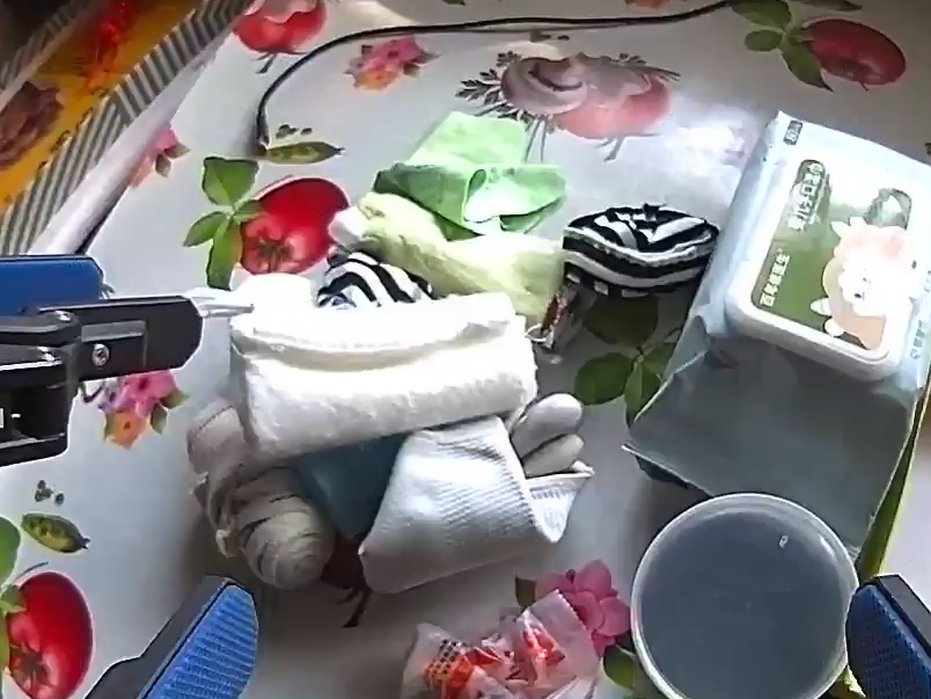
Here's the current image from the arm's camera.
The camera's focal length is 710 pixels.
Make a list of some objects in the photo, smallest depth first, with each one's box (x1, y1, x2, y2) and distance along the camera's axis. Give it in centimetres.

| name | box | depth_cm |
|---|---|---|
| white rolled towel | [228, 293, 536, 472] | 22.6 |
| black and white striped sock | [315, 252, 434, 307] | 27.3 |
| black and white striped sock | [562, 204, 718, 296] | 28.3 |
| green cloth | [357, 191, 564, 325] | 29.2 |
| green cloth | [375, 112, 565, 234] | 31.5 |

